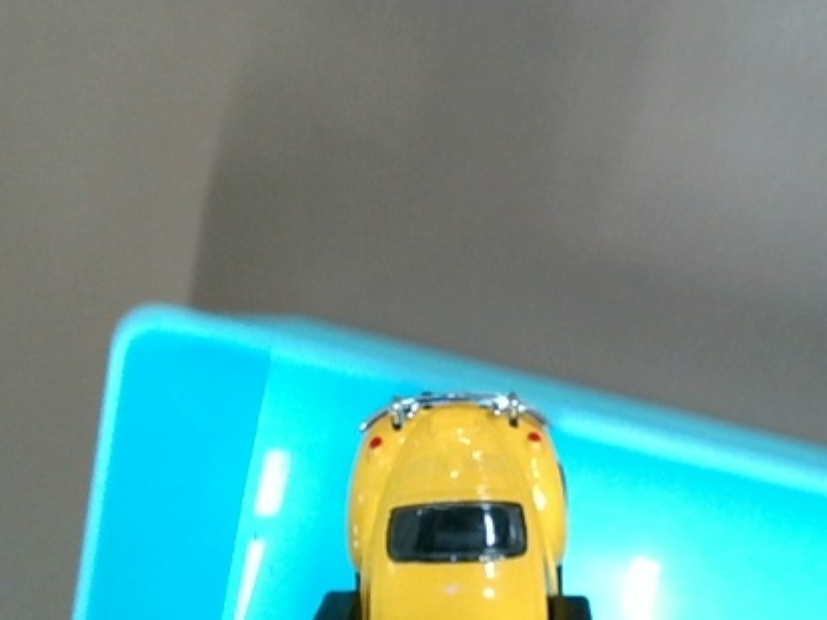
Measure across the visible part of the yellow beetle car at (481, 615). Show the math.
Real size ≈ 3.5 cm
Edges: (363, 615), (547, 615)
Apparent size = 547 - 363 = 184 px
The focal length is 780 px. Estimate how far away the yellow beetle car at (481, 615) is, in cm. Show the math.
Distance from the camera = focal length * real size / apparent size = 780 * 3.5 / 184 = 14.8 cm
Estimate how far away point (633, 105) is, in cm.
29.6
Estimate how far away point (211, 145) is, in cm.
31.0
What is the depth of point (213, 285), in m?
0.318
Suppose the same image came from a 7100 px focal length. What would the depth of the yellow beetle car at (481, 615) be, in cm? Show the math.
Distance from the camera = focal length * real size / apparent size = 7100 * 3.5 / 184 = 135.1 cm
